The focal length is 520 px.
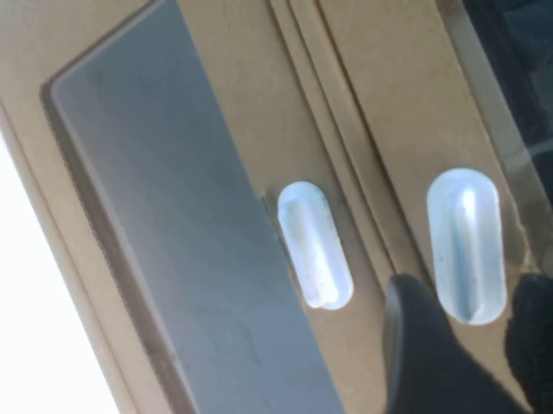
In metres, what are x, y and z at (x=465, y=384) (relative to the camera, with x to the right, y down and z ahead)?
(0.021, 0.019, 0.057)

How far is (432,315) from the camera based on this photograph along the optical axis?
3.43 inches

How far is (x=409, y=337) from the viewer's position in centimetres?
7.9

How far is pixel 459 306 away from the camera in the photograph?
13.6 cm

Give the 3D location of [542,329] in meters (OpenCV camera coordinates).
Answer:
(0.055, 0.023, 0.106)

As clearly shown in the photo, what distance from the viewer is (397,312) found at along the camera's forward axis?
4.01 inches

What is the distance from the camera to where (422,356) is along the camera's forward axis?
2.68 inches

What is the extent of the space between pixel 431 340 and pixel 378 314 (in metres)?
0.088

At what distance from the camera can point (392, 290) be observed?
109 mm

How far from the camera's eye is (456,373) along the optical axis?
6.2 cm

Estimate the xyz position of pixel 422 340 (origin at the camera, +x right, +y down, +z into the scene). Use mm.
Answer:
(22, 18, 76)

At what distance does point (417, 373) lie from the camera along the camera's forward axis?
0.201 feet

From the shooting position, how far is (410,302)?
94 mm
